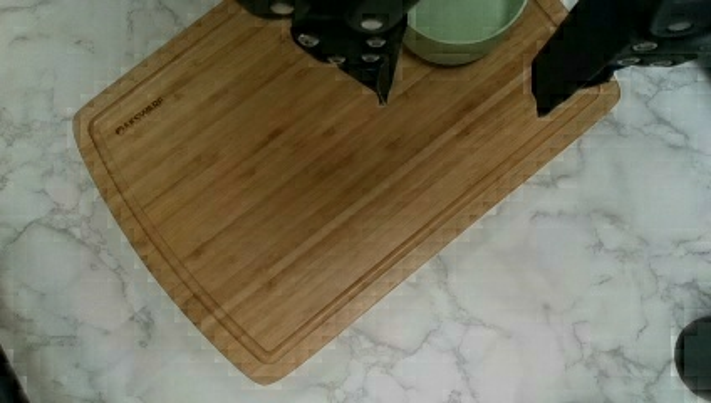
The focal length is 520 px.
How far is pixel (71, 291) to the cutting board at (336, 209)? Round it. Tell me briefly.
24 cm
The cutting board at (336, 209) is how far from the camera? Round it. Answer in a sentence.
It's roughly 43 cm from the lens.
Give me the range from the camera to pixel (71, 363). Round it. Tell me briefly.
Depth: 44 cm.
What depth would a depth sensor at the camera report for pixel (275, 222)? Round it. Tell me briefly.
Somewhere near 43 cm.
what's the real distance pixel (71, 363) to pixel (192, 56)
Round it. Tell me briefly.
28 cm
